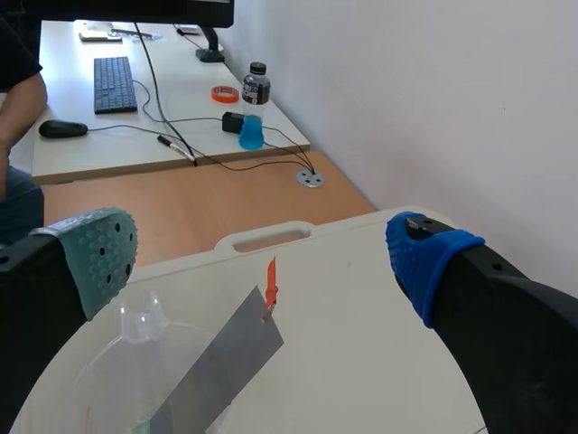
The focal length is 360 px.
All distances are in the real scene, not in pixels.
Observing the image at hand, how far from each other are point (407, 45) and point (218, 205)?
19.82 inches

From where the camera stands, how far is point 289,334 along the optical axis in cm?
34.1

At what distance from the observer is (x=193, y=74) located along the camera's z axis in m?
1.250

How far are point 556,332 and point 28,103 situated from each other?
1.104 metres

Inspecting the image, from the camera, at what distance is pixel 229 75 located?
51.00 inches

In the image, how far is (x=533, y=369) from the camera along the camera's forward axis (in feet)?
0.216

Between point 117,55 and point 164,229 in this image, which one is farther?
point 117,55

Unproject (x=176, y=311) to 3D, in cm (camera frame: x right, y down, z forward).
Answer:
(-11.4, 9.3, 33.9)

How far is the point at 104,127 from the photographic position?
91.7 cm

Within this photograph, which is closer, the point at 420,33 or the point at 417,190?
the point at 420,33

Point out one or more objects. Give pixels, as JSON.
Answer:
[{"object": "orange handle", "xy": [269, 291]}]

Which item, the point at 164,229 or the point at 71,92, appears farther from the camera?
the point at 71,92

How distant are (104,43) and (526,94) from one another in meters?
1.434

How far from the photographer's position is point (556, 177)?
0.504 meters

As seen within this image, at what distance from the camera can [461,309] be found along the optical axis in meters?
0.087

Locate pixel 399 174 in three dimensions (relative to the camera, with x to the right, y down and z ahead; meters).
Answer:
(0.230, -0.087, 0.777)

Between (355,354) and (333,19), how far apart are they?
0.801 m

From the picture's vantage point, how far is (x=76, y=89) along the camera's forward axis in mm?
1039
